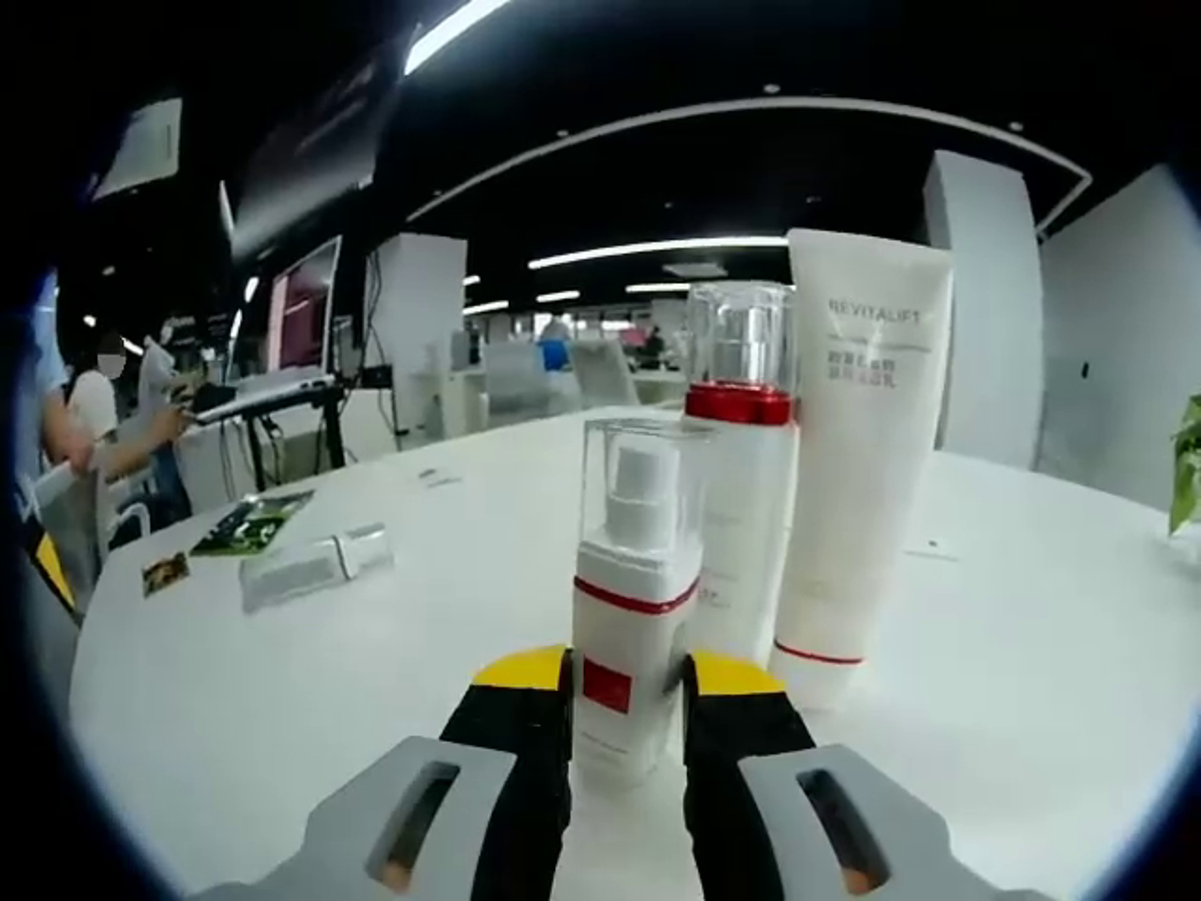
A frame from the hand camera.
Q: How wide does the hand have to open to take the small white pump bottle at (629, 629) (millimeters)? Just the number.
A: 29
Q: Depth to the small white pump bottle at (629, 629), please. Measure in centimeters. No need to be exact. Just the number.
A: 9
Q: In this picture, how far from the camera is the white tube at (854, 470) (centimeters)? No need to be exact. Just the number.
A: 11
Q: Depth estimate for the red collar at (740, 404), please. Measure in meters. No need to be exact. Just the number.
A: 0.12
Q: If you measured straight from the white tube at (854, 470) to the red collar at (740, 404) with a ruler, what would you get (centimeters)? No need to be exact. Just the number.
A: 4
